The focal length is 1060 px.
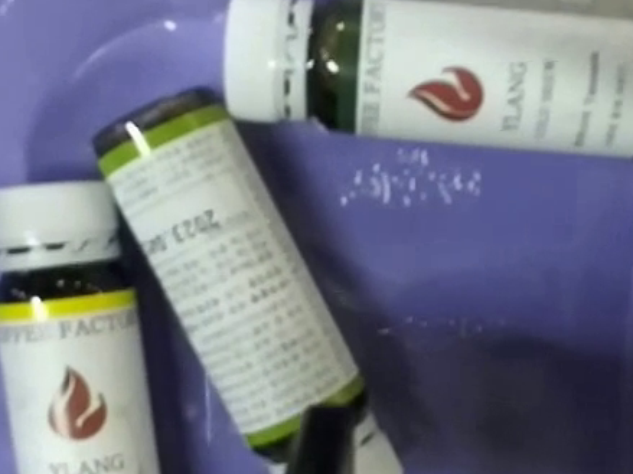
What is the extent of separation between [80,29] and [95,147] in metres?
0.025

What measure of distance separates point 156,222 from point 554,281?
76 millimetres

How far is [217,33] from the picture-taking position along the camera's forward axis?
204 mm

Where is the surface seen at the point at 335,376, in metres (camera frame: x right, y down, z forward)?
(0.004, 0.025, 0.191)

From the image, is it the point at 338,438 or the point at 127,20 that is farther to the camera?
the point at 127,20

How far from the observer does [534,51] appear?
18.2cm

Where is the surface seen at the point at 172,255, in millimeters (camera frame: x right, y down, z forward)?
(-24, 4, 187)

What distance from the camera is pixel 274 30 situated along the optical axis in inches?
7.39

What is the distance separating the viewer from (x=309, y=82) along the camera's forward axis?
0.612ft

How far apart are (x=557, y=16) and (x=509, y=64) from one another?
14 mm

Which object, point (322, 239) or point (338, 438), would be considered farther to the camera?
point (322, 239)

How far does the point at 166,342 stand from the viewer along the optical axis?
0.672 ft

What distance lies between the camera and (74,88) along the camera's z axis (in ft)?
0.672

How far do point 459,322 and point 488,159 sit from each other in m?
0.032

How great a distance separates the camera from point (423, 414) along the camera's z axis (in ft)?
0.673

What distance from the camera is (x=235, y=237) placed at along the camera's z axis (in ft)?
0.614

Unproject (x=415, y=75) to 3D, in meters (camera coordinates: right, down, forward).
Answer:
(0.017, -0.027, 0.184)

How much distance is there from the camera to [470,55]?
182 mm

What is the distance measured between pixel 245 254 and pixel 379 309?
0.104ft

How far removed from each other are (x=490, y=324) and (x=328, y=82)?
0.185 feet

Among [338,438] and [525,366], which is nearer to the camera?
[338,438]
